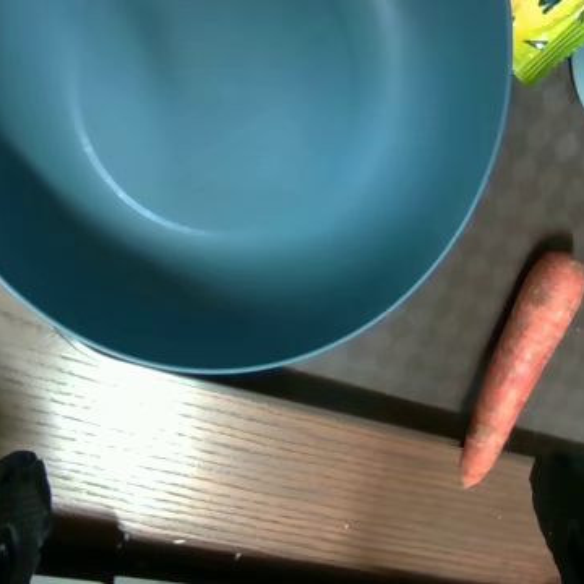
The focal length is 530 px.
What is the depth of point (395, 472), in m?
0.313
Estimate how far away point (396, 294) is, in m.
0.219
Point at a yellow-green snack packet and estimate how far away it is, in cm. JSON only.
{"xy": [558, 25], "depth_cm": 20.3}
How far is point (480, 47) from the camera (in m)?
0.197
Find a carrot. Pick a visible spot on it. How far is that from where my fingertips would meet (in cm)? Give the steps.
Where the fingertips would meet: at (280, 479), depth ≈ 9.5 cm
Carrot: at (550, 294), depth ≈ 26.0 cm
Forward = object depth - fingertip depth = 26.0 - 9.5 = 16.5 cm
Right of the fingertips ≈ 13.2 cm
Down from the fingertips ≈ -3.3 cm
Total distance = √(forward² + right² + down²) = √(16.5² + 13.2² + (-3.3)²) = 21.4 cm
